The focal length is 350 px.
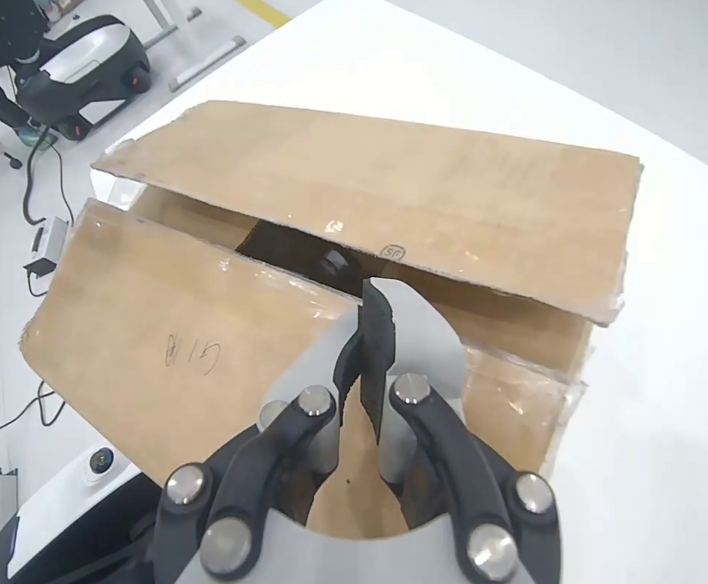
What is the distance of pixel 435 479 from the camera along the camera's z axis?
6.9 cm

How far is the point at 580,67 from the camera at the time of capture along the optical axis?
123.2 cm

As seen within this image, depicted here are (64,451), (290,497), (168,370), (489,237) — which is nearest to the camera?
(290,497)

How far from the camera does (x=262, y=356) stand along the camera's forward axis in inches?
6.13

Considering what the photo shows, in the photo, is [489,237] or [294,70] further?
[294,70]

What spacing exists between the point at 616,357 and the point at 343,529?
10.39 inches

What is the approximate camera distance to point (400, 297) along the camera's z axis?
0.106 m

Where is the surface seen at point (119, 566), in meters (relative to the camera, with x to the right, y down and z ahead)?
(-0.449, 0.519, 0.619)

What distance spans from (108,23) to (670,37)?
8.457ft

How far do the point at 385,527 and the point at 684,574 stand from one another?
251 millimetres

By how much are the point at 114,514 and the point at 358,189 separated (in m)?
0.816

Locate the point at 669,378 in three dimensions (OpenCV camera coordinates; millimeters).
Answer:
(244, 67, 251)

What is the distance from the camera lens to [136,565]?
621 mm

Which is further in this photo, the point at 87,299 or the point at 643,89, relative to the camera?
the point at 643,89

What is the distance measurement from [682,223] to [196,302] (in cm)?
40.5

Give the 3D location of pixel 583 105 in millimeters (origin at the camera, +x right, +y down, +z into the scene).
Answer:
(259, -213, 386)

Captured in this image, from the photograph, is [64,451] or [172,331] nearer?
[172,331]

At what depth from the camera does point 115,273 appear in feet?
0.690

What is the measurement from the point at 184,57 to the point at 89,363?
2.462 meters

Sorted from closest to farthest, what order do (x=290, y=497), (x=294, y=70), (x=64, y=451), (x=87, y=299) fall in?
(x=290, y=497), (x=87, y=299), (x=294, y=70), (x=64, y=451)

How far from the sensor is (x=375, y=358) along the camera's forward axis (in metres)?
0.104

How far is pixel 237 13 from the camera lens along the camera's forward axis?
83.20 inches

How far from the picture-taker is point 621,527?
8.65 inches
